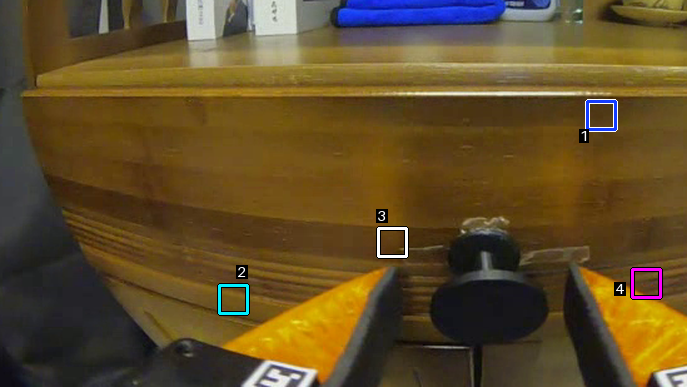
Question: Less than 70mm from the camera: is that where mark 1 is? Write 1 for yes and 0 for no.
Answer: 0

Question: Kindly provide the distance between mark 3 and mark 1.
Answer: about 93mm

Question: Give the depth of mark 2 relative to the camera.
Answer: about 201mm

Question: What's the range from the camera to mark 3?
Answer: about 157mm

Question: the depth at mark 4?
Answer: about 139mm

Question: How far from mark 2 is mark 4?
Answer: about 194mm

